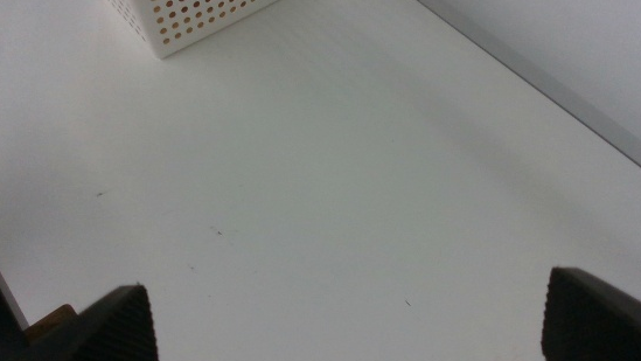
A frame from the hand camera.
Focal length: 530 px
Find the difference in distance from the camera, the spot at [138, 39] versus the spot at [118, 185]. (Unit: centimetres) Roughly is fine. -> about 11cm
is the spot at [88, 333] nearer to camera compared to the spot at [200, 331]
True or false? -> true
For this image, determine the depth of the spot at [37, 191]. (Unit: centimetres) Roughly is fine. -> about 54cm
Which is closer: the spot at [612, 259], the spot at [605, 127]? -> the spot at [612, 259]
Could you work out the distance between the spot at [605, 127] and the spot at [118, 185] (centimetres)? Roughly is fine. -> about 57cm
